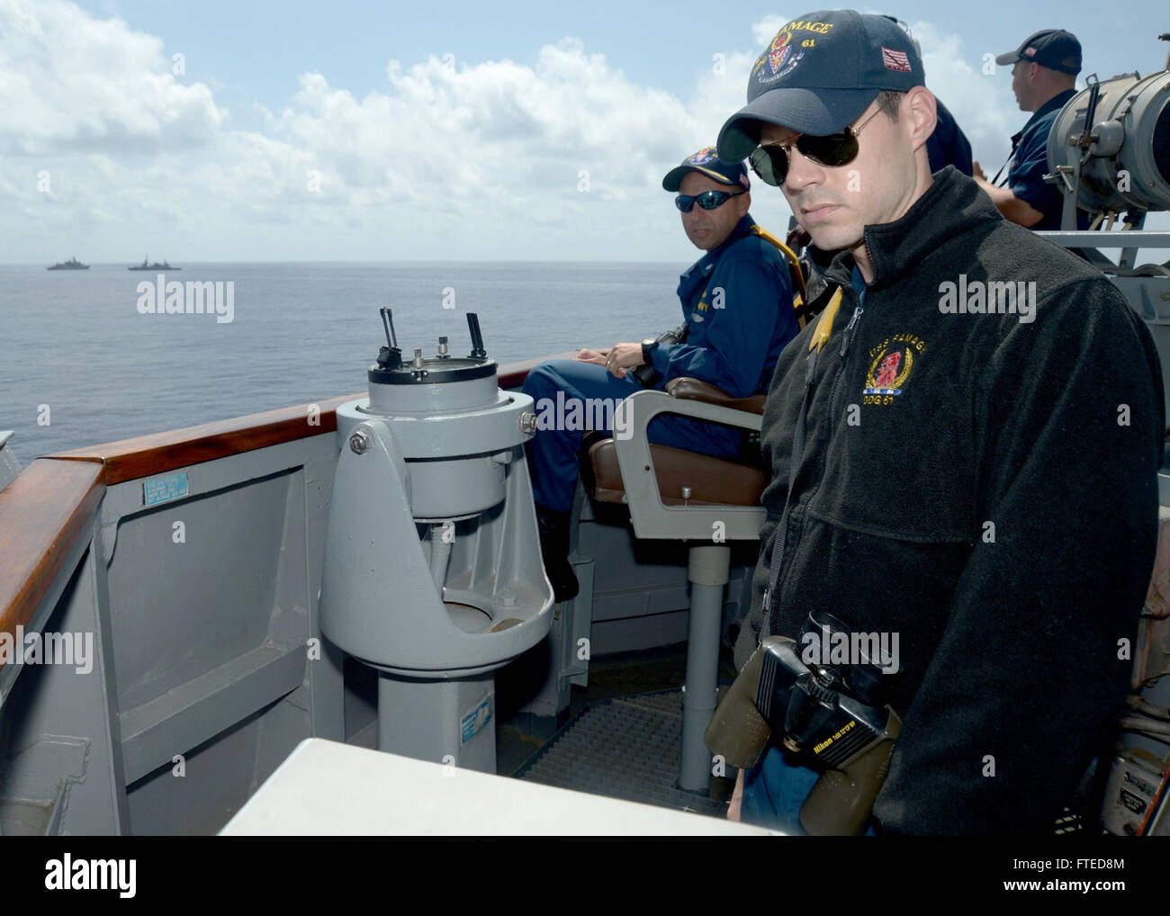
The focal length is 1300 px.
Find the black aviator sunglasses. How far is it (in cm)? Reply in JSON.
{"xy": [810, 150], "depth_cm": 164.1}
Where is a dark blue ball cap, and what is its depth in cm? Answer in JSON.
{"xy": [823, 77], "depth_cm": 160.4}
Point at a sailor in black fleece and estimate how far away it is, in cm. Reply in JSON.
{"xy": [959, 474], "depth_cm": 152.1}
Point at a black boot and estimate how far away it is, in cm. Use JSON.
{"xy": [556, 552], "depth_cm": 326.6}
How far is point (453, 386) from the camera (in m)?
2.239
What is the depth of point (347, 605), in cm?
224.1
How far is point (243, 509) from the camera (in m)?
2.751
